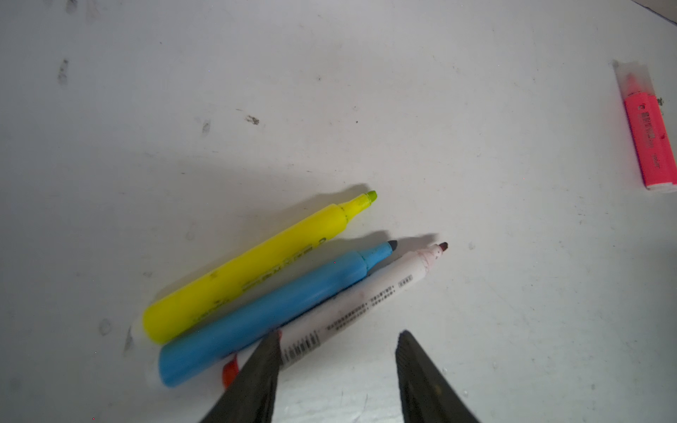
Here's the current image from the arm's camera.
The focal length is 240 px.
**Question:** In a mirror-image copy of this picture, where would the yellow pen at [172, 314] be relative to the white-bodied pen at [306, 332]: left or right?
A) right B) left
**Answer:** A

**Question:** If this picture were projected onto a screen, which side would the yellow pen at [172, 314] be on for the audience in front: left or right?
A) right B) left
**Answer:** B

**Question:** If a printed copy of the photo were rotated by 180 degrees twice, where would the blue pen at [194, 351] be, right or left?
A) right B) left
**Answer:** B

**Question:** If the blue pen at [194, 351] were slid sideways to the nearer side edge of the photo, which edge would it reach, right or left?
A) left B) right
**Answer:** A

